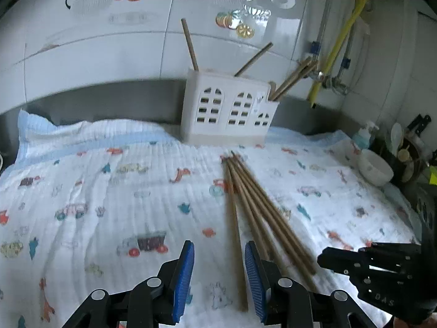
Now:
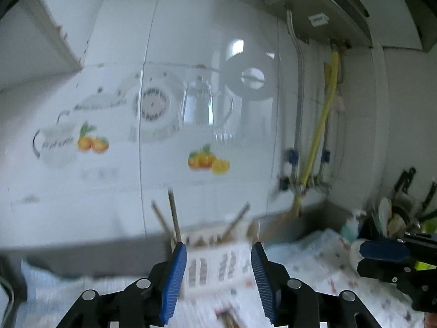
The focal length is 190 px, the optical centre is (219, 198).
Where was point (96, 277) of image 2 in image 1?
[96, 120]
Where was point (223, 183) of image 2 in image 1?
[245, 45]
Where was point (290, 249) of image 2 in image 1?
[300, 137]
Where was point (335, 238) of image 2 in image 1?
[347, 139]
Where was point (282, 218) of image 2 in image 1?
[297, 101]
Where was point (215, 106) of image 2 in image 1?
out of view
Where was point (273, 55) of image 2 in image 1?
out of view
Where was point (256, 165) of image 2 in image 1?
[279, 42]
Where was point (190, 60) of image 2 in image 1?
out of view
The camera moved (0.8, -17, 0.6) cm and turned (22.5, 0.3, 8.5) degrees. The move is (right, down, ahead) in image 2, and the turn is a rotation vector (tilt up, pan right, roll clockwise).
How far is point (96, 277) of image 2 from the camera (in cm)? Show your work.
Match in image 1: (96, 120)
Lens distortion: too large to triangulate
Depth ≈ 33.5 cm
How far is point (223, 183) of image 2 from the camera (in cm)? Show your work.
Match in image 1: (245, 45)
Lens distortion: too large to triangulate
Depth ≈ 43.7 cm
